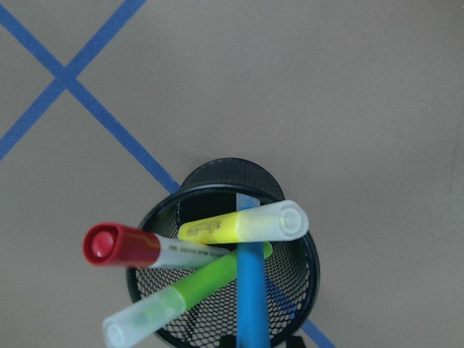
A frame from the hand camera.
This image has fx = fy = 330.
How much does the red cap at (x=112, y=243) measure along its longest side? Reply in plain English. About 1.2 in.
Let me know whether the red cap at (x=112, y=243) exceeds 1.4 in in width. No
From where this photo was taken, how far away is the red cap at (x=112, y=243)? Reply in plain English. Approximately 4.7 in.
